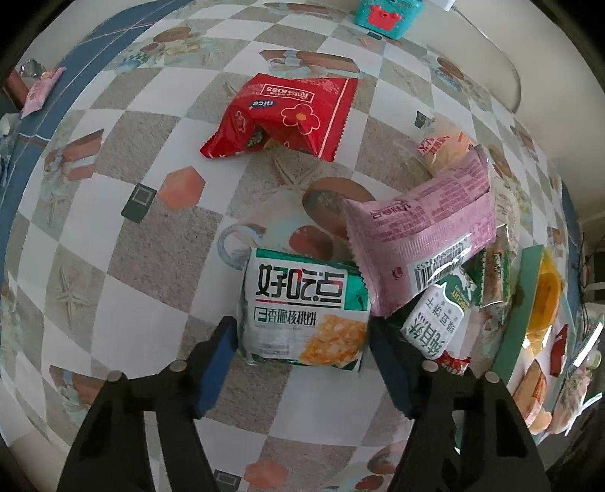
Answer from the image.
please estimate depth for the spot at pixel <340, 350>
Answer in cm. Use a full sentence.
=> The spot at pixel <340, 350> is at a depth of 10.6 cm.
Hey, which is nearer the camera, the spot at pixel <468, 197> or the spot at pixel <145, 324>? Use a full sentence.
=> Of the spot at pixel <468, 197> and the spot at pixel <145, 324>, the shallower in depth is the spot at pixel <468, 197>.
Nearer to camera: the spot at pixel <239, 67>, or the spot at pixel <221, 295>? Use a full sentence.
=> Measured from the camera, the closer of the spot at pixel <239, 67> and the spot at pixel <221, 295> is the spot at pixel <221, 295>.
